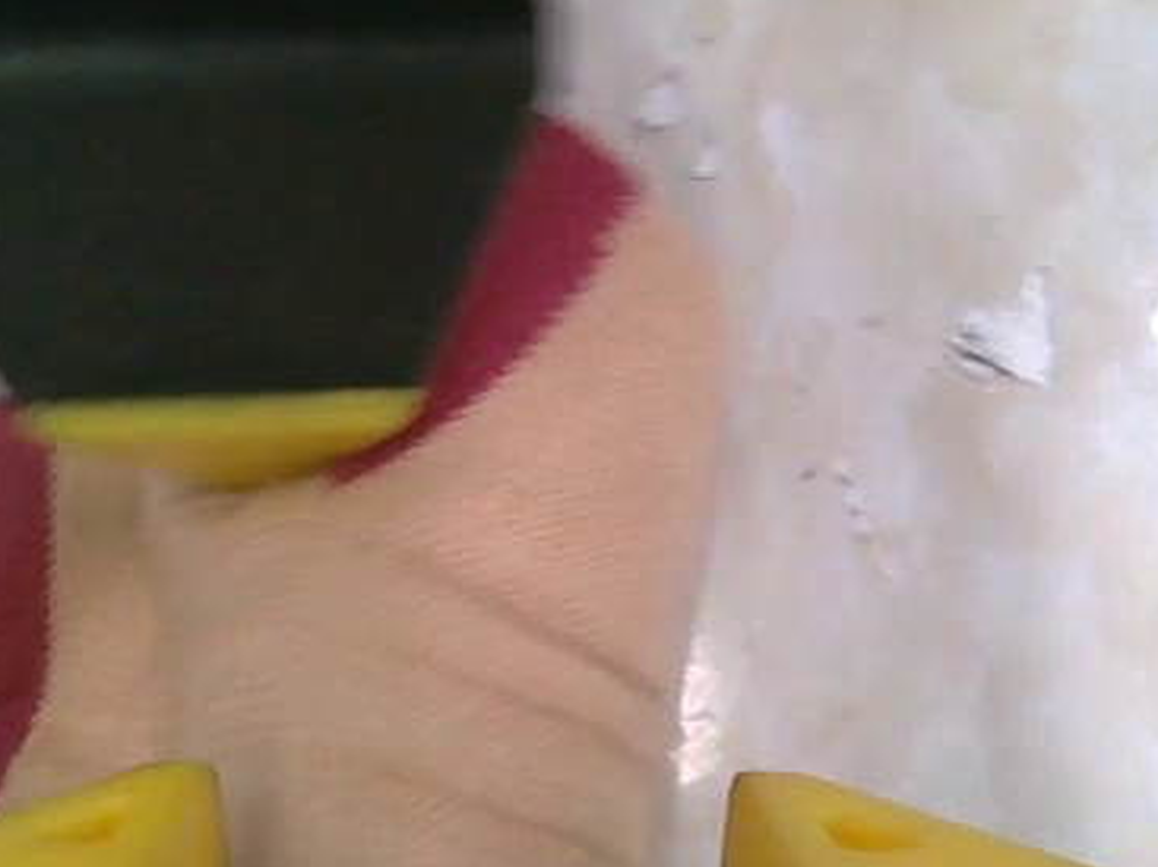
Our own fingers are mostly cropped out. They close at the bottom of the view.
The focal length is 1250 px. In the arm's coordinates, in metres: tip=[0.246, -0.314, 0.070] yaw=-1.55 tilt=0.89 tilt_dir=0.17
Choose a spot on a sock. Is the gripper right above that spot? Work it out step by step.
Sock: pixel (419, 643)
Going straight down, the gripper lands at: (507, 843)
Offset right in the image ≈ -0.008 m
Offset up in the image ≈ 0.017 m
Image right, in the arm's axes = (cos(yaw), sin(yaw)) = (cos(-1.55), sin(-1.55)) = (0.021, -1.000)
Image up, in the arm's axes = (-sin(yaw), cos(yaw)) = (1.000, 0.021)
Move = offset right × image right + offset up × image up = -0.008 × (0.021, -1.000) + 0.017 × (1.000, 0.021) = (0.017, 0.008) m
Target = tip + move = (0.246, -0.314) + (0.017, 0.008) = (0.263, -0.306) m
Length of the move = √(0.017² + 0.008²) = 0.019 m
Lined up (within 0.02 m)? 0.019 < 0.02, so yes
